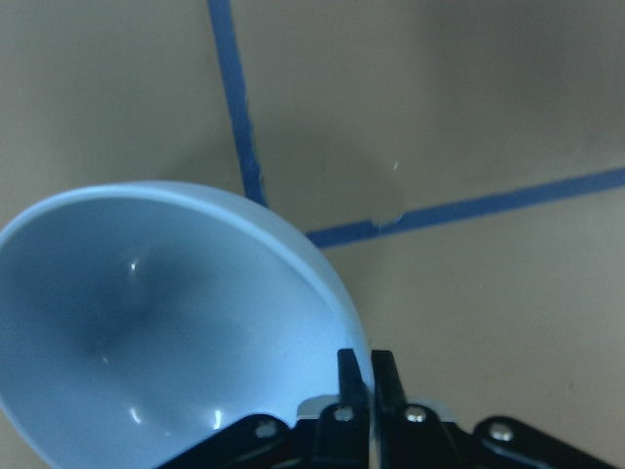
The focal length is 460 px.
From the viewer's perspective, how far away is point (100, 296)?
0.18m

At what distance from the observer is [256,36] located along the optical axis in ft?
0.69

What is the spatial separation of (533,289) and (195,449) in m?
0.21

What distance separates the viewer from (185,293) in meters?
0.19

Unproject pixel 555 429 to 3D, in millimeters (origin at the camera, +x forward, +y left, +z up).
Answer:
(275, -142, -118)

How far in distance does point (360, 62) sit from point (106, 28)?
0.385ft

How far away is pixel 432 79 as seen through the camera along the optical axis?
22.2cm

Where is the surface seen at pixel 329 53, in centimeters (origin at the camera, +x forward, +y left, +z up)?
(21.6, -0.4, 8.5)

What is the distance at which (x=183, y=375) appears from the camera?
191 mm

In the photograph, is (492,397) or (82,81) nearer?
(82,81)

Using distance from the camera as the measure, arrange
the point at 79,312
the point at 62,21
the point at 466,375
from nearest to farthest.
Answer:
1. the point at 79,312
2. the point at 62,21
3. the point at 466,375

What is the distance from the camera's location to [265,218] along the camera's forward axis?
0.17 meters

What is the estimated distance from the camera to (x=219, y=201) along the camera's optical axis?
162mm

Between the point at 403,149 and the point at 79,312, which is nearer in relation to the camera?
the point at 79,312

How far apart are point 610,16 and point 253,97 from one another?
0.583 feet

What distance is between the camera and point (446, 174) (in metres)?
0.23

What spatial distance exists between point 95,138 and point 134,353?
10.4 centimetres

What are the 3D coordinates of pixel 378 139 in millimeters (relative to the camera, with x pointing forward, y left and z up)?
(226, -29, 47)

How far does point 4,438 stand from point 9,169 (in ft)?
0.48

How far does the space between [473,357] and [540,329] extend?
0.04 meters

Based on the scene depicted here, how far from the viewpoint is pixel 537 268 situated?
249 millimetres

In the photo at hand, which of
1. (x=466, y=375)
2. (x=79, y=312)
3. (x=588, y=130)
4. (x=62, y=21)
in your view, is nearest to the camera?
(x=79, y=312)

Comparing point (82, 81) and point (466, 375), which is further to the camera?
point (466, 375)
